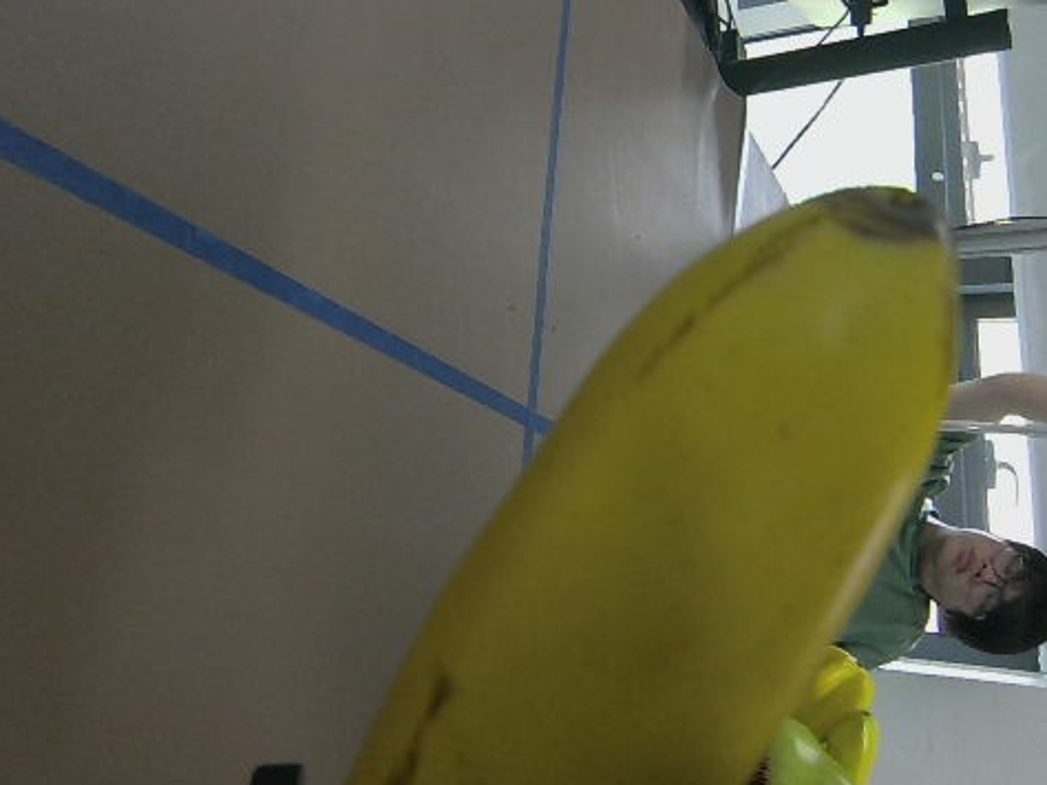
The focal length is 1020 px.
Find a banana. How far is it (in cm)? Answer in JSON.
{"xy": [659, 582], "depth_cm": 11.0}
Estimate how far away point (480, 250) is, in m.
0.514
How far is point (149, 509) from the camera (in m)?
0.314
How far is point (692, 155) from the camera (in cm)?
85.1
